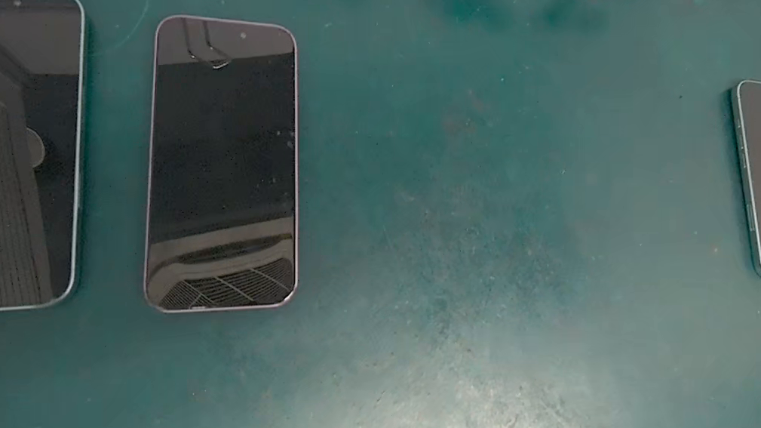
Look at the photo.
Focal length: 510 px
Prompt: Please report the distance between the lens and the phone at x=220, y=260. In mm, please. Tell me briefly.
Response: The phone at x=220, y=260 lies at roughly 263 mm from the camera.

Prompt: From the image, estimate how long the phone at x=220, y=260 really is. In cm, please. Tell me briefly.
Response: Based on the photo, the length of the phone at x=220, y=260 is estimated at 14.8 cm.

